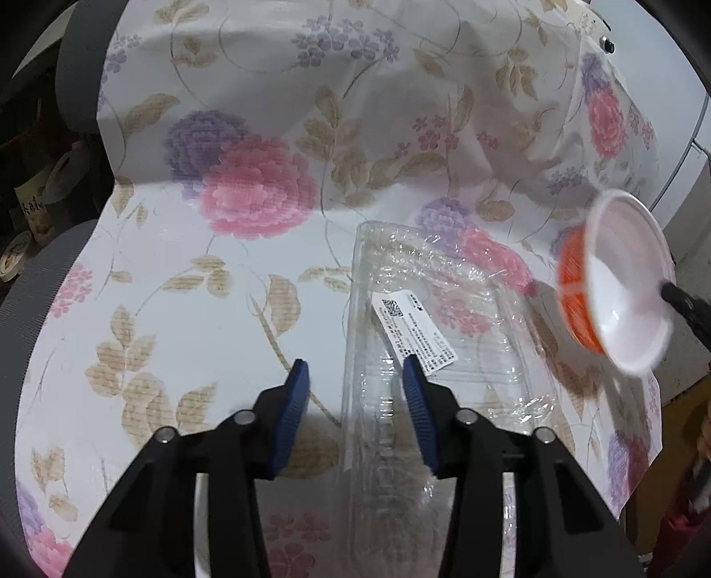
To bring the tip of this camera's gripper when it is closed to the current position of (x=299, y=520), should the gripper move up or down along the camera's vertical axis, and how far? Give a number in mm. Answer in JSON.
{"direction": "down", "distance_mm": 65}

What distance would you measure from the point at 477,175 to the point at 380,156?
11.4 centimetres

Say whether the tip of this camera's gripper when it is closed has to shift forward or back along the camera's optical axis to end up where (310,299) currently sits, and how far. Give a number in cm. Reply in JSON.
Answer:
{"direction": "forward", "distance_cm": 4.3}

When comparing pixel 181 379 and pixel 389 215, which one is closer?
pixel 181 379

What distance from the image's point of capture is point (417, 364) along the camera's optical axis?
4.36 inches

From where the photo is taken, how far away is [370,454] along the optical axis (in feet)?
0.387

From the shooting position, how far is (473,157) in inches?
9.09

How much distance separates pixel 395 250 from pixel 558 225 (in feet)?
0.940

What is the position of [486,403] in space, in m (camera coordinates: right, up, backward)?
(0.080, -0.063, -0.144)

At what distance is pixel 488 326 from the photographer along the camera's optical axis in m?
0.188

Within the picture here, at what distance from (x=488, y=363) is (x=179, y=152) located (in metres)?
0.294

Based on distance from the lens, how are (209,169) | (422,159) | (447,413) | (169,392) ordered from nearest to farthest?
1. (447,413)
2. (169,392)
3. (209,169)
4. (422,159)

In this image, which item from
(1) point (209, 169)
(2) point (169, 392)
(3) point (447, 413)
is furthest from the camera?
(1) point (209, 169)

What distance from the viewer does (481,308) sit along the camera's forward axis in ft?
0.658

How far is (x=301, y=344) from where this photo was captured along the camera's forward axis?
15.2 cm

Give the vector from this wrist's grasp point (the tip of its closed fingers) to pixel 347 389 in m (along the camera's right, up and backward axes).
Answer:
(-0.004, -0.012, -0.008)

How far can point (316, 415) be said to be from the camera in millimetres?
127

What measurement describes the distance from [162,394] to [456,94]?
29.9 cm

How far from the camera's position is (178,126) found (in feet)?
0.502

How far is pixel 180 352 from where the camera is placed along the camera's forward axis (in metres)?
0.132

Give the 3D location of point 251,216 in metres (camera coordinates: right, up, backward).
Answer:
(-0.088, 0.071, -0.214)

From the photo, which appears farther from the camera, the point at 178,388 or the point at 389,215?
the point at 389,215

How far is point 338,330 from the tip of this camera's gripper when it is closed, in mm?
37

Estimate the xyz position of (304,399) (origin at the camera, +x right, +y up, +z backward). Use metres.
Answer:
(-0.021, -0.041, -0.108)

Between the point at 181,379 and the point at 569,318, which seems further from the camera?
the point at 569,318

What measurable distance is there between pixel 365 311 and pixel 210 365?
0.326ft

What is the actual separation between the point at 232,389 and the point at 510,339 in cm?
19.4
